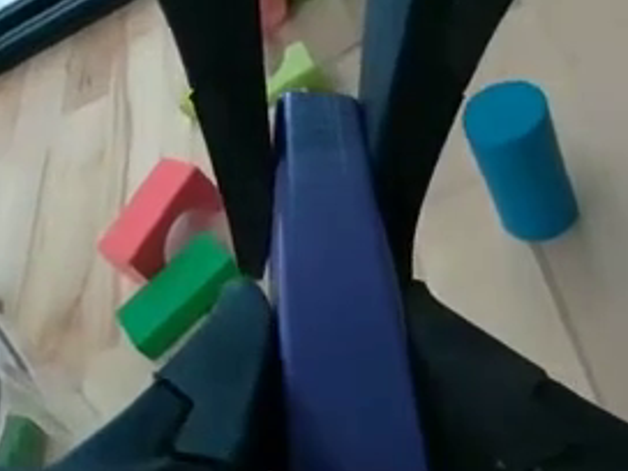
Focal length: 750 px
Along the image's vertical axis, the blue cylinder near (509, 116) is displaced from the red arch block near (176, 192) in this direction: up.
direction to move the blue cylinder near (509, 116) to reach the red arch block near (176, 192), left or right: left
the blue cylinder near (509, 116) is the destination; in depth from the camera, the red arch block near (176, 192) goes closer
